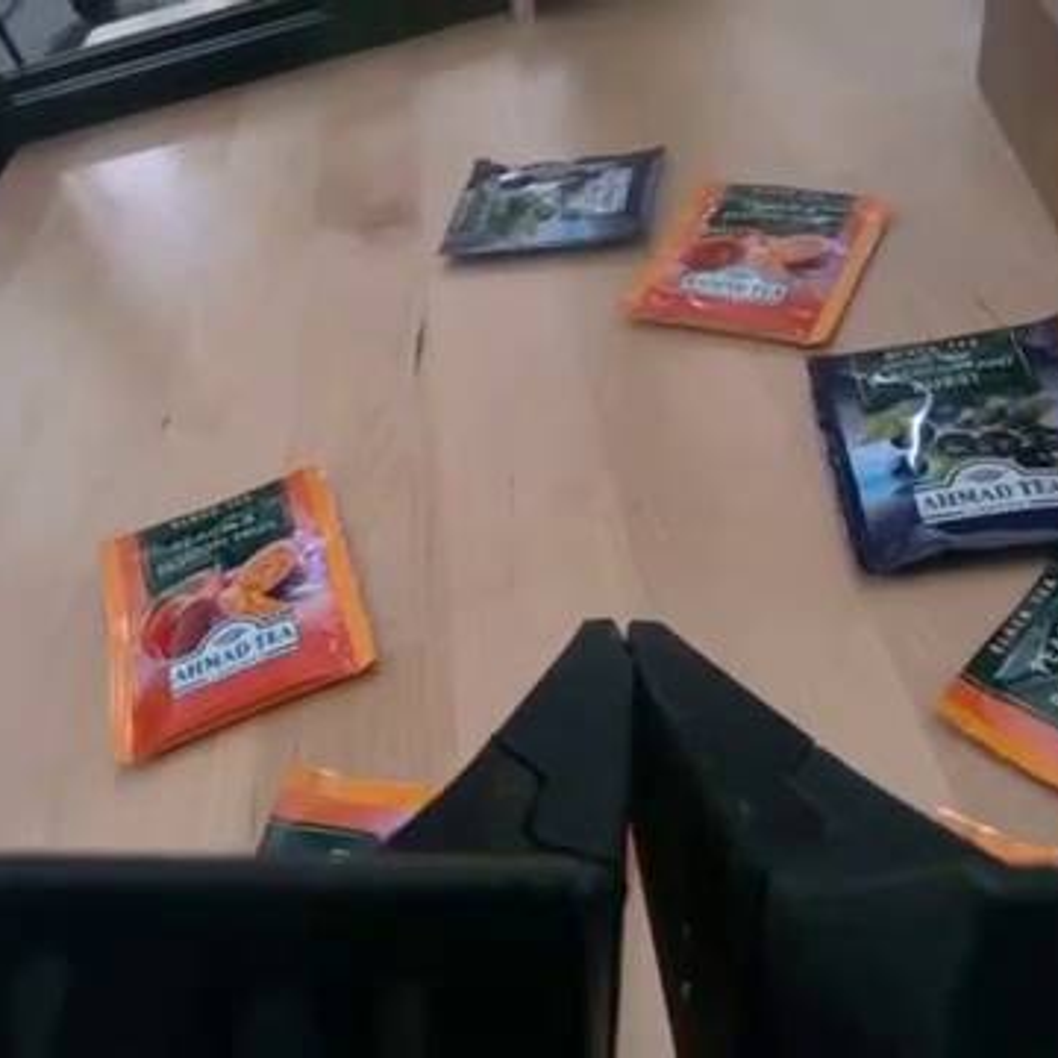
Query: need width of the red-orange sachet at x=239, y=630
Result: About 6.4 centimeters
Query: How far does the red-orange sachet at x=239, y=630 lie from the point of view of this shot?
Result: About 23.8 centimeters
